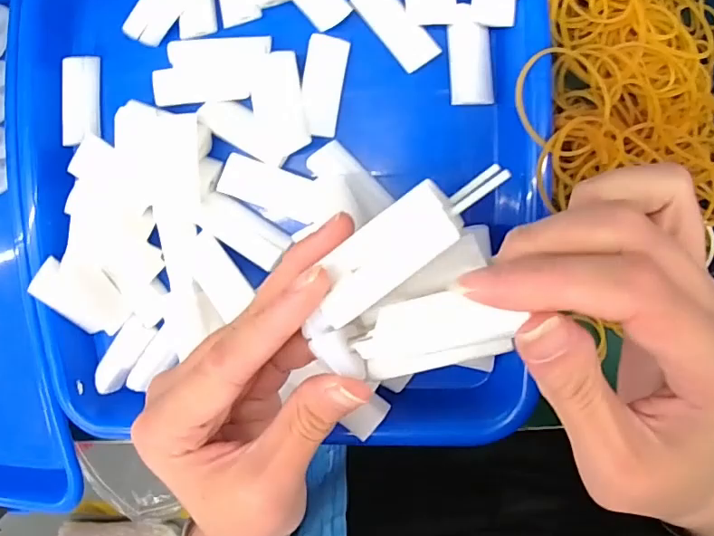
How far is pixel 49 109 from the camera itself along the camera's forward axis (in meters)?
0.24

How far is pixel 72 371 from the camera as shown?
26.6 cm

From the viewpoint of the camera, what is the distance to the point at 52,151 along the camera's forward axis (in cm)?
24.1

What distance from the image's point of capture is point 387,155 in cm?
24.9

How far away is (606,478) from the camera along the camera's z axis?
0.442 feet

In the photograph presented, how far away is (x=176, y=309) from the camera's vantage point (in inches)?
9.99

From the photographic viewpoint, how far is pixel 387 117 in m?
0.24

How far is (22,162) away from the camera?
0.789ft

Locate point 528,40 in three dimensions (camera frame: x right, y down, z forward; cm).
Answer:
(6.8, -9.8, 21.1)

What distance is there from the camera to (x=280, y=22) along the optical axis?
9.43 inches

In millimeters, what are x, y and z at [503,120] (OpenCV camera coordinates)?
(64, -68, 239)

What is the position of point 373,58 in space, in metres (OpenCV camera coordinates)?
(0.006, -0.096, 0.240)
